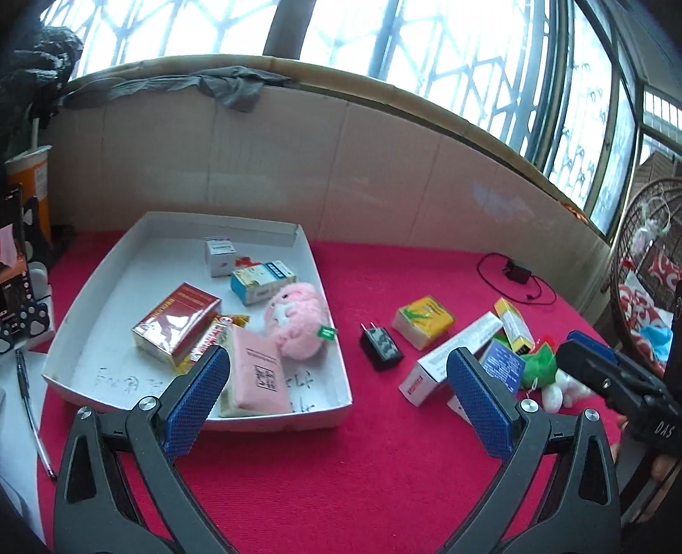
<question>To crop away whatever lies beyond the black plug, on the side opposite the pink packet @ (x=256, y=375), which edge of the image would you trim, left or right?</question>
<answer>right</answer>
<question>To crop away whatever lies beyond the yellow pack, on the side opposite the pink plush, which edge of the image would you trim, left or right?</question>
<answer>right</answer>
